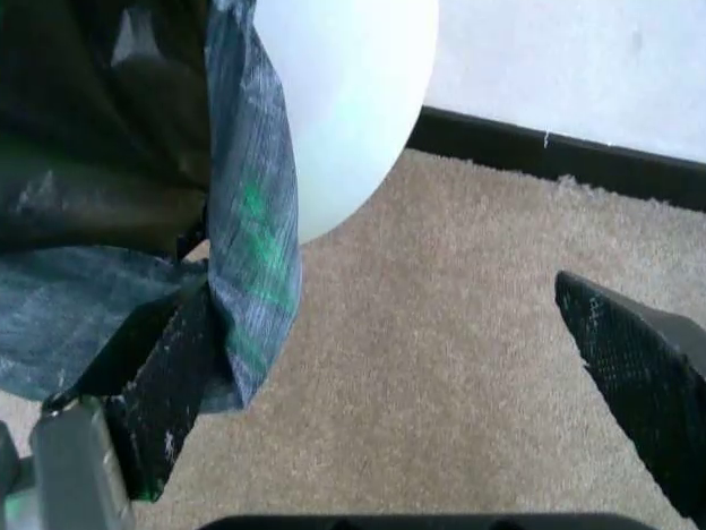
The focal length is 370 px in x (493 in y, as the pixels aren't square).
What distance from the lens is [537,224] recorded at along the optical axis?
46.9cm

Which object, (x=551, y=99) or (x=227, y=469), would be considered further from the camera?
(x=551, y=99)

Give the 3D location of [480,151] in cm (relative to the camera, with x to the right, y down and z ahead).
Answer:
(17.4, -11.7, 50.1)

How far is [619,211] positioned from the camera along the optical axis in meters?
0.479

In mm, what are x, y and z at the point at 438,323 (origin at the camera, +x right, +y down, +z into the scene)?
(95, 48, 406)

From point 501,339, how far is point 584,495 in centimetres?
12.9

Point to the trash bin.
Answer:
[344, 97]

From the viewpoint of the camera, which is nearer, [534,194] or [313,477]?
[313,477]

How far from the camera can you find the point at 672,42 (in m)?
0.379

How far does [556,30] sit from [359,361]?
0.342 meters

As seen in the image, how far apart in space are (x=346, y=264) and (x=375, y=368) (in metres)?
0.105

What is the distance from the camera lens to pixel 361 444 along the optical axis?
1.137 feet

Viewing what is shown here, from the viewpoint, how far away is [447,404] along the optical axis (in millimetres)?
367

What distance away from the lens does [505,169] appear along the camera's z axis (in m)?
0.506

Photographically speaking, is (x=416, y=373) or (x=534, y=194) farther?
(x=534, y=194)

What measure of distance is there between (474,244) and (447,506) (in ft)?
0.762

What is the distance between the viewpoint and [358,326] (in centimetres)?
40.2

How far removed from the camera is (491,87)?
1.485 feet
